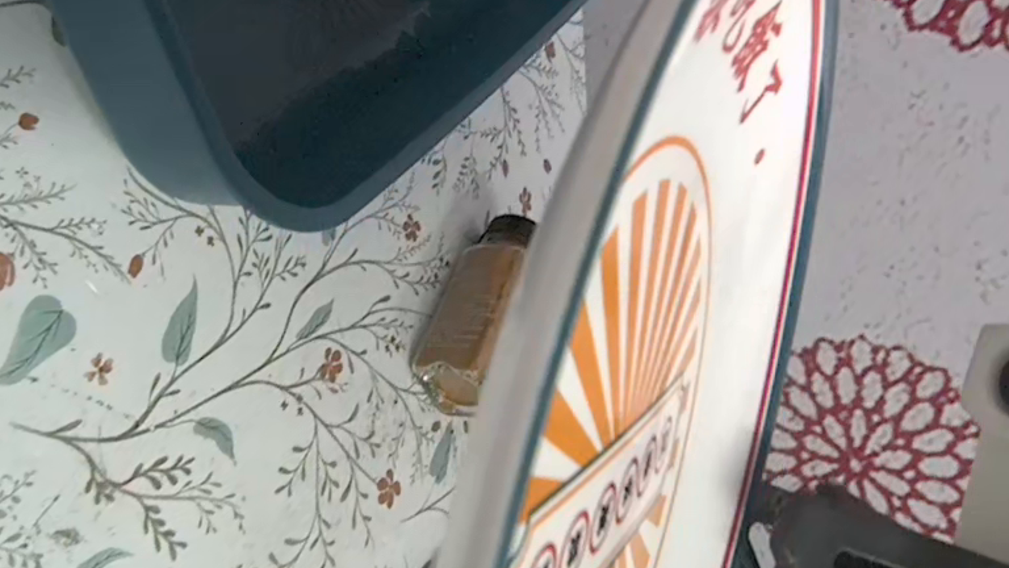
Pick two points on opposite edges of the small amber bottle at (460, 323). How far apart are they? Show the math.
Actual span: about 11.0 cm
Edge pixels: (435, 398), (497, 216)
Span in pixels = sqrt((497 - 435)^2 + (398 - 216)^2) = 192 px
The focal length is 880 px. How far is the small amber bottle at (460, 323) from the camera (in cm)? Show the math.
Distance = focal length * actual span / span in pixels = 880 * 11.0 / 192 = 50.4 cm
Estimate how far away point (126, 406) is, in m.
0.32
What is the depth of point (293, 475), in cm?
39.3
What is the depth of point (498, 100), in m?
0.55
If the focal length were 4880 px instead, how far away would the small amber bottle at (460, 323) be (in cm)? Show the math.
Distance = focal length * actual span / span in pixels = 4880 * 11.0 / 192 = 279.6 cm
